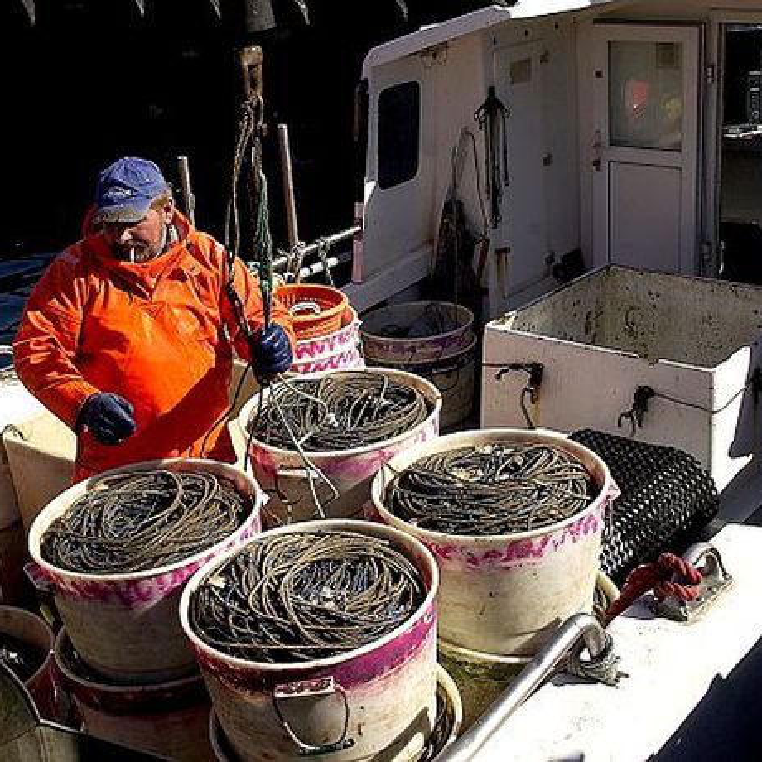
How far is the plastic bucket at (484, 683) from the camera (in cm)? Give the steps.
Endpoints: (438, 659), (529, 659)
True size ≈ 29.7 cm
Size in pixels = 529 − 438 = 91 px
Focal length ≈ 1240 px
Distance from the camera = focal length × true size / size in pixels = 1240 × 29.7 / 91 = 404.7 cm
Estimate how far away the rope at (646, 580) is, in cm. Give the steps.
Endpoints: (606, 611), (699, 588)
True size ≈ 31.1 cm
Size in pixels = √((699 − 606)² + (611 − 588)²) = 96 px
Distance from the camera = focal length × true size / size in pixels = 1240 × 31.1 / 96 = 401.7 cm
